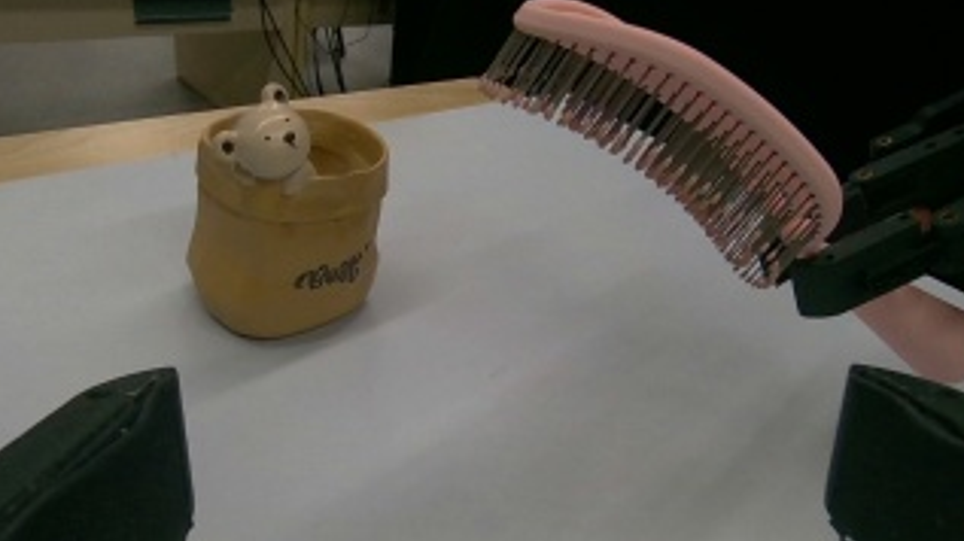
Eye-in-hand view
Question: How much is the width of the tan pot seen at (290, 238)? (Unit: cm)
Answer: roughly 7.3 centimetres

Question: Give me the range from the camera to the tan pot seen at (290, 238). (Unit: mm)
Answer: roughly 260 millimetres

